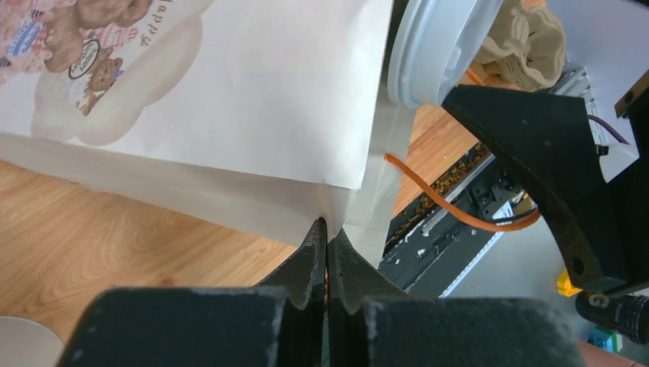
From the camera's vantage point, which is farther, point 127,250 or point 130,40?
point 127,250

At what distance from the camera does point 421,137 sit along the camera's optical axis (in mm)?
473

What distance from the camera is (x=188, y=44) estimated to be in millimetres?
124

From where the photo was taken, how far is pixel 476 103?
0.176m

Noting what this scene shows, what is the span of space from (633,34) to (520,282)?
1.583 feet

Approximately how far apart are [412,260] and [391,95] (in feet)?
1.196

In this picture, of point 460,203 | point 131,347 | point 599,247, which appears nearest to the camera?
point 131,347

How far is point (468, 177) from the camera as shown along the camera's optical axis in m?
0.522

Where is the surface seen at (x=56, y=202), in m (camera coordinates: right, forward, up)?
(-0.240, 0.286, -0.014)

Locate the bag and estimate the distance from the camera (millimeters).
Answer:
[229,92], 113 millimeters

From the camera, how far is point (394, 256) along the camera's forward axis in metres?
0.460

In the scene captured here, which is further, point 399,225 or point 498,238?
point 498,238

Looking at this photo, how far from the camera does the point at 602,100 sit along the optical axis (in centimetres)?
67.7

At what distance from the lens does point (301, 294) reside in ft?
0.230

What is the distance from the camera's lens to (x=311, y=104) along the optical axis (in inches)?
4.17

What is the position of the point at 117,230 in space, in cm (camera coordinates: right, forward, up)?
(-20.0, 30.7, -4.1)

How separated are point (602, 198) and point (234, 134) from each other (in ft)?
0.533

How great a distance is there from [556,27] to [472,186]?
0.858ft
